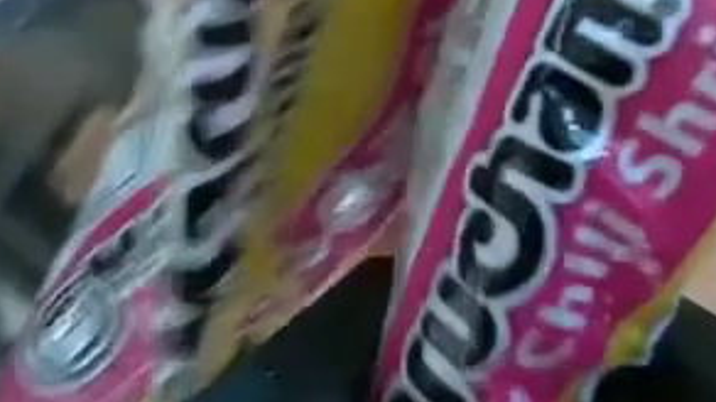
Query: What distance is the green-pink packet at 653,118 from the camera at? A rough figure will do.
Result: I'd estimate 6 cm.
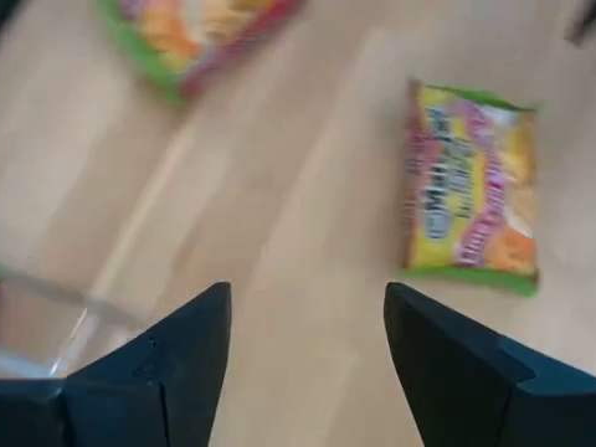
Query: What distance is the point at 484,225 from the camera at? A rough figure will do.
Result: I'd estimate 29 cm.
